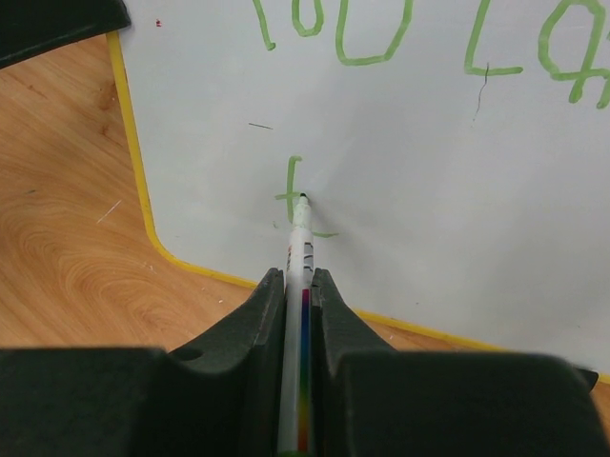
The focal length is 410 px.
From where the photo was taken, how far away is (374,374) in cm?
3.4

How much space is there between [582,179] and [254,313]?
0.140 m

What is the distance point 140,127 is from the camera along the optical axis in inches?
8.07

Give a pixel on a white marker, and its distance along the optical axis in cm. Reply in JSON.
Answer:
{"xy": [299, 243], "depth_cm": 16.6}

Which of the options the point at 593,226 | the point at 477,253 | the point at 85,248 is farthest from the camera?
the point at 85,248

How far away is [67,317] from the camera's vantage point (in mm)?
280

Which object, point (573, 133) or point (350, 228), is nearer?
point (573, 133)

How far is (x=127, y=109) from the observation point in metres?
0.201

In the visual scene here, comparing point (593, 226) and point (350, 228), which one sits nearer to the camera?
point (593, 226)

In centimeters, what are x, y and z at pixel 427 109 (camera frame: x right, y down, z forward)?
(4.8, -4.7, 15.8)

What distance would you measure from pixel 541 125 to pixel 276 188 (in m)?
0.117

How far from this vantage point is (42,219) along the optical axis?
0.300 m

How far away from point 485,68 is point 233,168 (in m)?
0.120

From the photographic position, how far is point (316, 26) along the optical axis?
0.152 metres

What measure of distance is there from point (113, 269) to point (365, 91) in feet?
0.707

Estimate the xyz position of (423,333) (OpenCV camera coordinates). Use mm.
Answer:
(69, 61, 234)

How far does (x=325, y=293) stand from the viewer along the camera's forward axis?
115 millimetres

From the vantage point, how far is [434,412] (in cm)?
3.1
